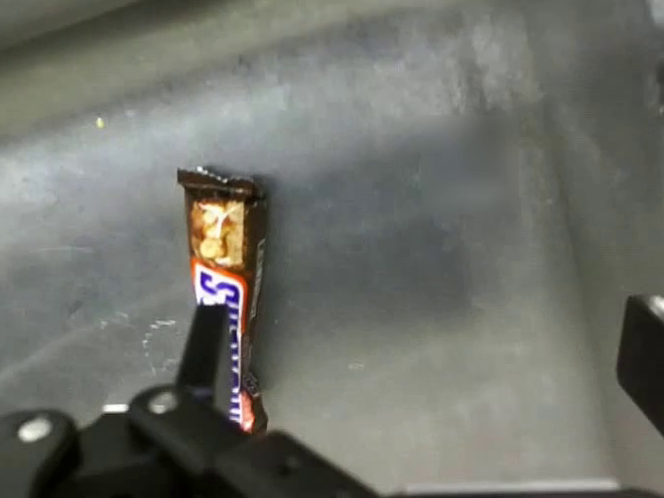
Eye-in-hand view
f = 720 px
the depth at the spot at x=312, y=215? Approximately 310 mm.
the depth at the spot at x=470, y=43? Approximately 283 mm.
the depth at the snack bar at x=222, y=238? Approximately 289 mm.
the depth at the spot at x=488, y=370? Approximately 331 mm.
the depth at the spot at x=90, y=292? Approximately 324 mm.
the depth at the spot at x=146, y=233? Approximately 314 mm.
